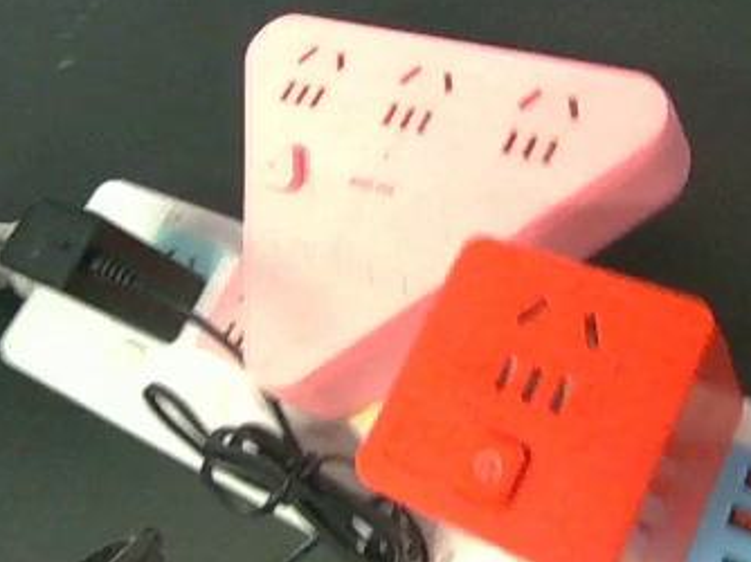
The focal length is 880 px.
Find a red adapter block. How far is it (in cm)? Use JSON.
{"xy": [558, 417], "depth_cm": 16.8}
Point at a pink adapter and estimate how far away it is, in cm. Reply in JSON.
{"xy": [399, 147], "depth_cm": 25.0}
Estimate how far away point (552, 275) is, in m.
0.180
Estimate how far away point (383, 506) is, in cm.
22.5
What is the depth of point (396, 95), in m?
0.259
